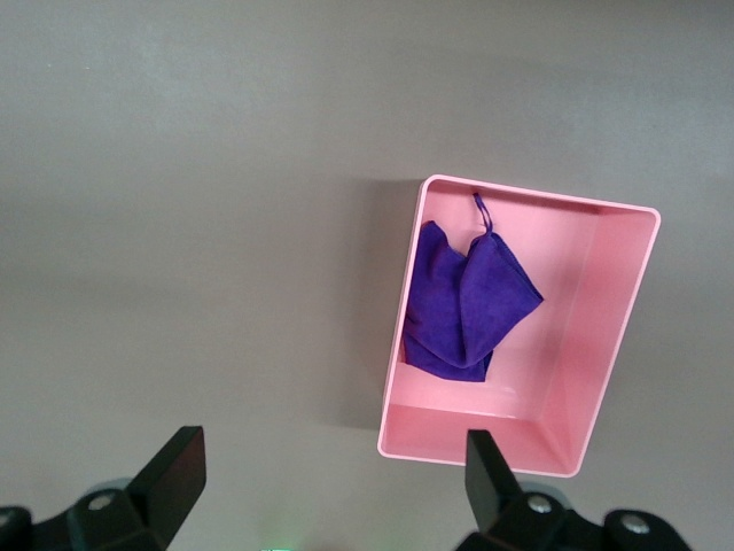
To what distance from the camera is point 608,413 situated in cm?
61.3

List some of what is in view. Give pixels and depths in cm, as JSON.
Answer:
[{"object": "cloth", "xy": [467, 304], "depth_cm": 53.7}, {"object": "brown table", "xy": [195, 207], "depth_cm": 53.0}, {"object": "pink bin", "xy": [596, 344], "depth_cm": 51.6}]

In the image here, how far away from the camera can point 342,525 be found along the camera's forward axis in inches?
26.02

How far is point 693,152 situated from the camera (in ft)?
1.701

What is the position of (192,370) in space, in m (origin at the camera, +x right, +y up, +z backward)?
(-0.237, -0.124, -0.588)

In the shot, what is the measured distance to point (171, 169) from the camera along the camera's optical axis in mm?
518

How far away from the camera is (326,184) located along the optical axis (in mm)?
525

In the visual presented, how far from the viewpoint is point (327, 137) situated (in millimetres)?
510

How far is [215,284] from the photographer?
55.7 centimetres

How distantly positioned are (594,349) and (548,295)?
3.35 inches

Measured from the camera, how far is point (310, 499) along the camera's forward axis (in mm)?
648

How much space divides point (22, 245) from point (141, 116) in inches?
8.81

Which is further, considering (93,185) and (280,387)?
(280,387)

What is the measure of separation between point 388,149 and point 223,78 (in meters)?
0.201

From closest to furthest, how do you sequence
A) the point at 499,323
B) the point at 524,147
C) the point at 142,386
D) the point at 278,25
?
the point at 278,25
the point at 524,147
the point at 499,323
the point at 142,386

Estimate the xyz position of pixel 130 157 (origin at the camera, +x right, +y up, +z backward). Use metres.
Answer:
(-0.280, 0.139, -0.514)

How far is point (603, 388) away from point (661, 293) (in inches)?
6.63

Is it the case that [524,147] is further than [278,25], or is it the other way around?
[524,147]
